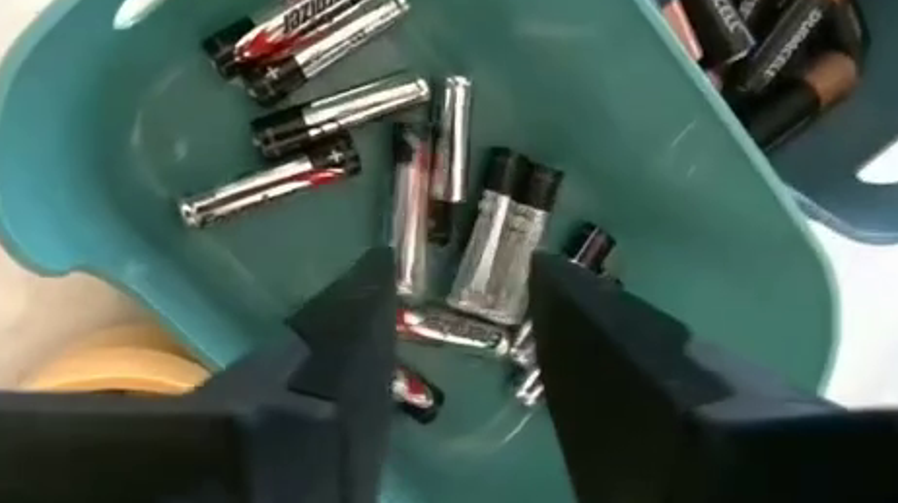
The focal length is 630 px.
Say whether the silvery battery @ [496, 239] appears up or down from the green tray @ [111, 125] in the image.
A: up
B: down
B
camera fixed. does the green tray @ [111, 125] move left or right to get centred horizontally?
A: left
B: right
B
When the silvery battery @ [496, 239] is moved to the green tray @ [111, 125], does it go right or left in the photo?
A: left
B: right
A
